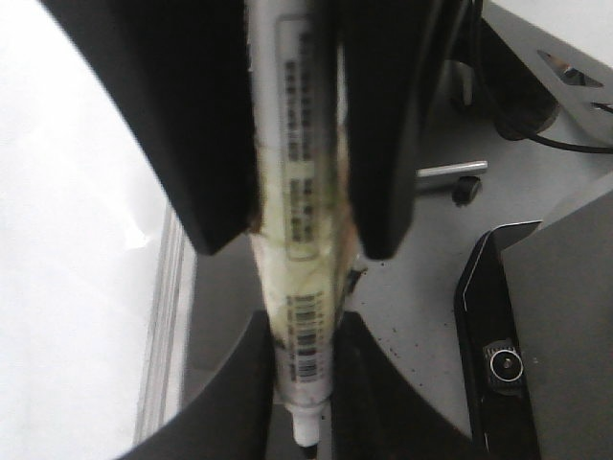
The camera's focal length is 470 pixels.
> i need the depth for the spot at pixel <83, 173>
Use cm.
23.6 cm
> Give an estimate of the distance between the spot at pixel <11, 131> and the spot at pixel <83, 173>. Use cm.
3.6 cm
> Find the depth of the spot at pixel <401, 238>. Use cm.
8.4 cm
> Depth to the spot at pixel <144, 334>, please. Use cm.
22.2 cm
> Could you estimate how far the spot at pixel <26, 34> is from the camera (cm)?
24.6 cm
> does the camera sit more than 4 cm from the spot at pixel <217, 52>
yes
